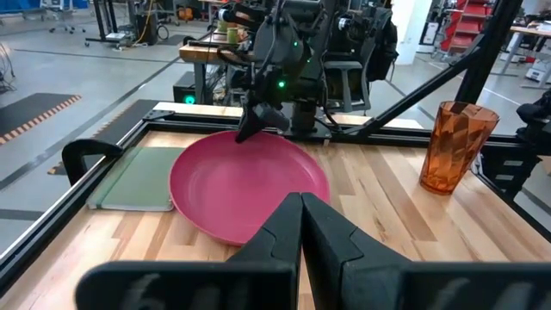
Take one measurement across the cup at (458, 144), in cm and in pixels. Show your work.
Actual span ≈ 16.6 cm
Edges: (444, 193), (471, 104)
Span in pixels = sqrt((471 - 444)^2 + (193 - 104)^2) = 93 px
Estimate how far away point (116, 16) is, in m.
5.145
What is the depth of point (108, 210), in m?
0.412
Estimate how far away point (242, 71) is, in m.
0.459
